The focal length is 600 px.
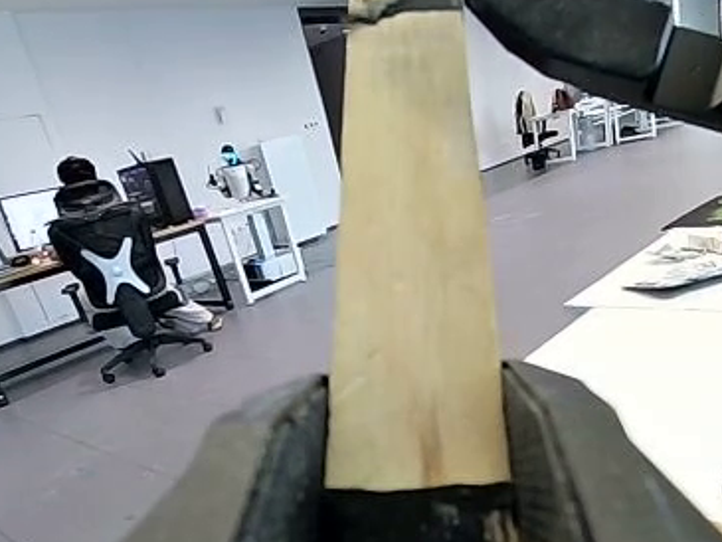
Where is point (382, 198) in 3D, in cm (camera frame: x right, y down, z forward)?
(0.4, -1.2, 10.4)

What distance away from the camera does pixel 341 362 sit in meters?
0.09

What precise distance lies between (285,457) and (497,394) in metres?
0.03

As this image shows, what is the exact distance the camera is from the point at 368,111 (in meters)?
0.11

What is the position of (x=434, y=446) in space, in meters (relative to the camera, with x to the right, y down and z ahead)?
(0.010, 0.025, 0.082)

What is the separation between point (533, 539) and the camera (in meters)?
0.07

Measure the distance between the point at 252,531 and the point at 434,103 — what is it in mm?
82

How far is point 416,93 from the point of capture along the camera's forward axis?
0.11 meters

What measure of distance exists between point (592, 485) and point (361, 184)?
2.53 inches

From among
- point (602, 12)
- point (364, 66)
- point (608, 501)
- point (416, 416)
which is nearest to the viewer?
point (608, 501)

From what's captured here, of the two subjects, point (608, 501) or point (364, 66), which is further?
point (364, 66)

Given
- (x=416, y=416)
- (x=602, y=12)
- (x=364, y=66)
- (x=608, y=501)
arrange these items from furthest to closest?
(x=602, y=12), (x=364, y=66), (x=416, y=416), (x=608, y=501)

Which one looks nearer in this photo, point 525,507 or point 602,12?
point 525,507

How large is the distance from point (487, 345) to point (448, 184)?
0.03 m

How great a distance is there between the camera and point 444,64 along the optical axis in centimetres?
11.6

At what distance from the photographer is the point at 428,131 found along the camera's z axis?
0.360ft

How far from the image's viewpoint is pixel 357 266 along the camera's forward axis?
0.10m

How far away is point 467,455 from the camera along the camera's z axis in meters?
0.08

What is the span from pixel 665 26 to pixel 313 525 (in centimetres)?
17.0

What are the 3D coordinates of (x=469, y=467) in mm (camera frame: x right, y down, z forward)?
(15, 27, 80)

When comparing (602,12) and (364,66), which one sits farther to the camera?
(602,12)

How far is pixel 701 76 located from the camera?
0.580 ft

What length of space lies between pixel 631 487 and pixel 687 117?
0.15 metres
